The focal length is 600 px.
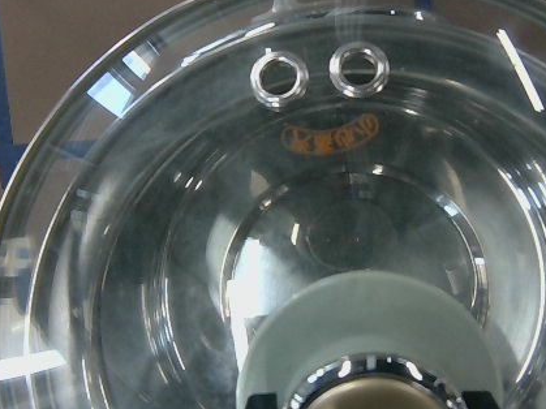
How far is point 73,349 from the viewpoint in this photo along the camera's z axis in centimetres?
21.9

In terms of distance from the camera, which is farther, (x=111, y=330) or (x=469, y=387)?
(x=111, y=330)

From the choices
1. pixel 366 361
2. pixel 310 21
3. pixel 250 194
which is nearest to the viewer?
pixel 366 361

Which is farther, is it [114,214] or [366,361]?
[114,214]

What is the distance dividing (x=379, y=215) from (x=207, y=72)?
0.09 meters

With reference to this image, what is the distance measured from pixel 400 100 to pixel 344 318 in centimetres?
9.7

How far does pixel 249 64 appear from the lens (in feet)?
0.69

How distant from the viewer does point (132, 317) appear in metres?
0.24

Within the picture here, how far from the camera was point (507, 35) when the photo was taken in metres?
0.20

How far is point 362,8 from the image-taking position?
199 millimetres

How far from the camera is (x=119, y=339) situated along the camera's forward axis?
0.23 metres

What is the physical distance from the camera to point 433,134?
0.758 ft

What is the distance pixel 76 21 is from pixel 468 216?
0.783ft

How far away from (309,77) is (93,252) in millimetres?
99

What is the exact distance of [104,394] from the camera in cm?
22.6

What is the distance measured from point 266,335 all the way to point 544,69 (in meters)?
0.13

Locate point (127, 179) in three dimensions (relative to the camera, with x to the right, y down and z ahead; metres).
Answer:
(-0.051, -0.009, 0.217)

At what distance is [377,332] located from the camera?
0.16 meters

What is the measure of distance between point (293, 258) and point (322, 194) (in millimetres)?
31

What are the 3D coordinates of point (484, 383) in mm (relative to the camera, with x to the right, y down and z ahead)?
(57, 48, 158)

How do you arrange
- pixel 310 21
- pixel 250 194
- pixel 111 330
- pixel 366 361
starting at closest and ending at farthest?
pixel 366 361 → pixel 310 21 → pixel 111 330 → pixel 250 194

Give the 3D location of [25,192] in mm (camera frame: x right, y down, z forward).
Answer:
(-77, -4, 197)

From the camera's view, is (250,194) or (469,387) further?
(250,194)
